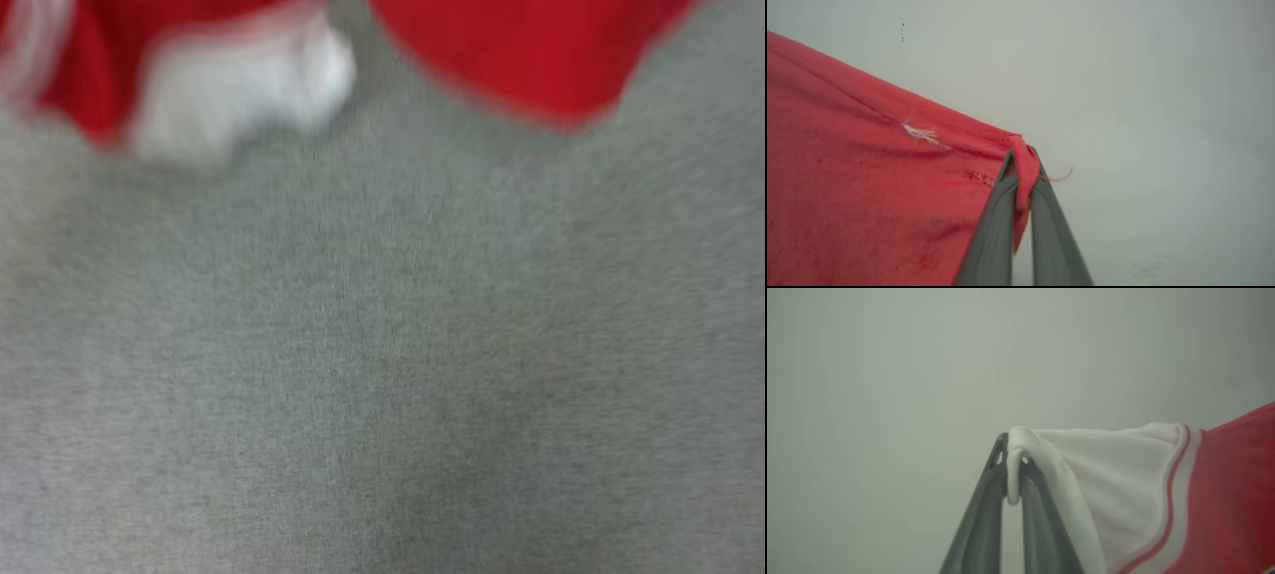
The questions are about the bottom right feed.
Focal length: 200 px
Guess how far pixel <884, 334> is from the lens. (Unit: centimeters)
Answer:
40.5 cm
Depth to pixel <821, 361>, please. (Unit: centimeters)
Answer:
40.6 cm
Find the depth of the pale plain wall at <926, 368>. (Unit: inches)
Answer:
16.1 in
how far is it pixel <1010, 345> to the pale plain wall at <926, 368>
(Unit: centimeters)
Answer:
18.4 cm
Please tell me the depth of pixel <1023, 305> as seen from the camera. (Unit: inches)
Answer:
16.1 in
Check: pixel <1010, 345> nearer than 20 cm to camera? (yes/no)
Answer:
no
